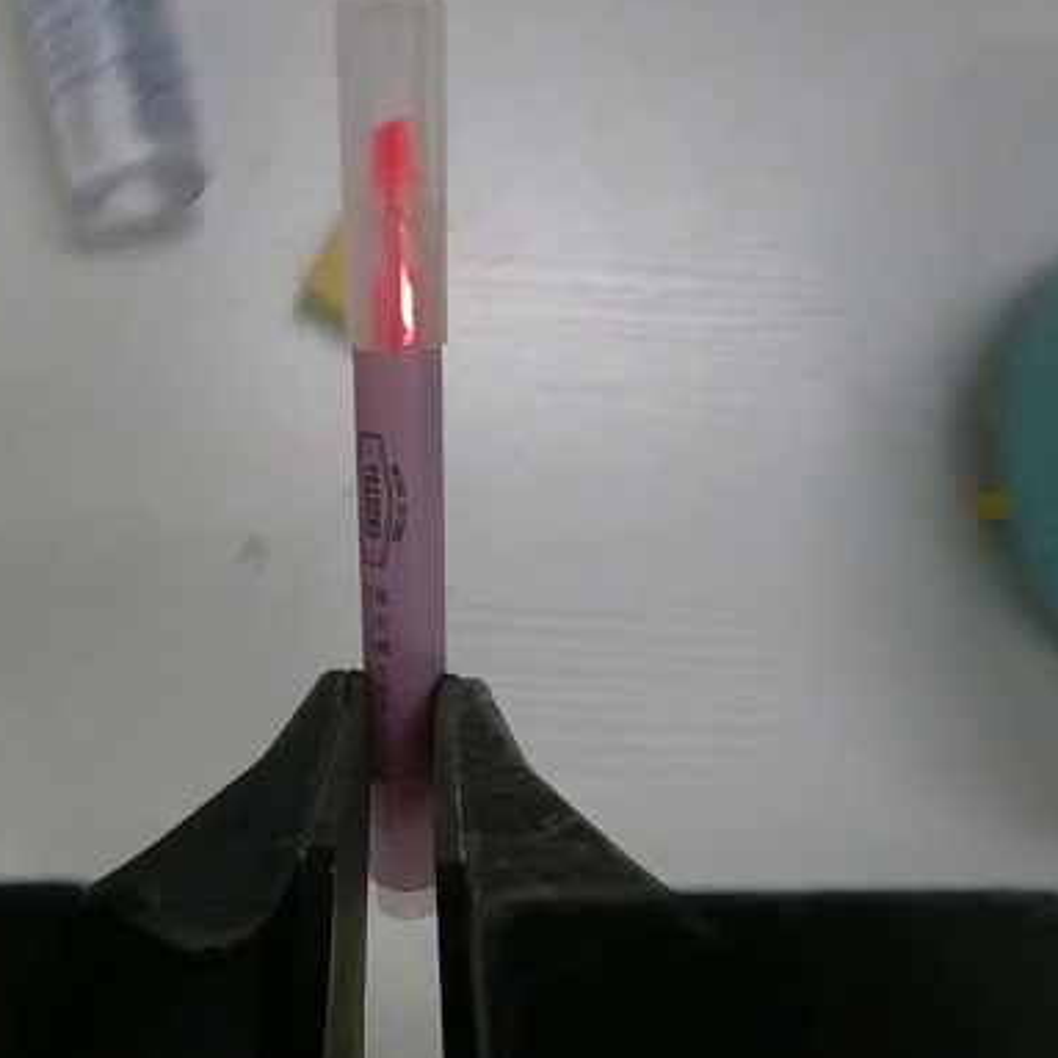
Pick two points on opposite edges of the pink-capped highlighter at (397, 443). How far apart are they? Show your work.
True size ≈ 1.0 cm
Endpoints: (357, 443), (440, 443)
Size in pixels = 440 − 357 = 83 px
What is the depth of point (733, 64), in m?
0.296
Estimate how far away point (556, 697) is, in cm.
27.8
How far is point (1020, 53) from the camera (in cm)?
31.4
